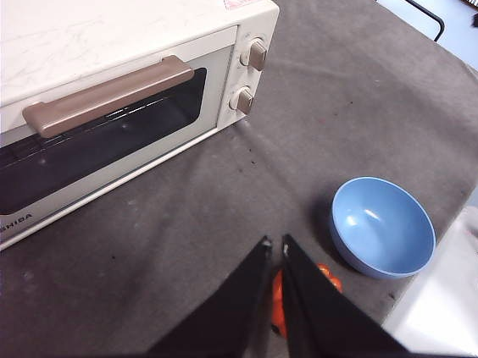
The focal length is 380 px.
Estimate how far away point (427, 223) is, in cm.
49.8
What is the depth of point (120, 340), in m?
0.371
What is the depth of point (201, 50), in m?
0.381
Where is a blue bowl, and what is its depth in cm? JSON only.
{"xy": [381, 228], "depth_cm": 52.4}
